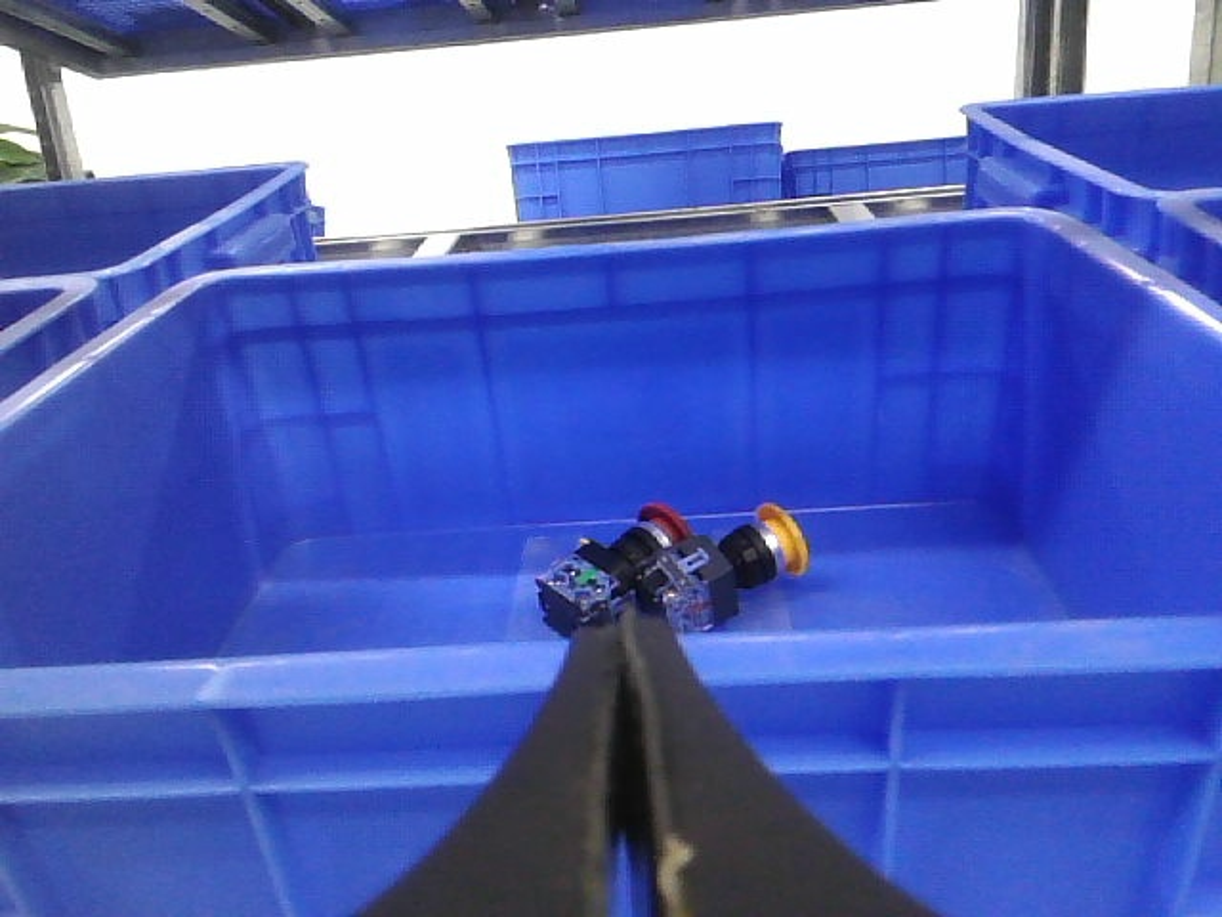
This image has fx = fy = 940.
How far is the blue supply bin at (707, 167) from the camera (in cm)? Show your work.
Physical size: about 42.0 cm
Edges: (513, 184), (780, 160)
Size in pixels = sqrt((780 - 513)^2 + (184 - 160)^2) = 268 px
Depth = focal length * physical size / size in pixels = 940 * 42.0 / 268 = 147.3 cm
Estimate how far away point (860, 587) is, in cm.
46.4
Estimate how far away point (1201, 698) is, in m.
0.189
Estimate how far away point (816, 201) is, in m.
1.149
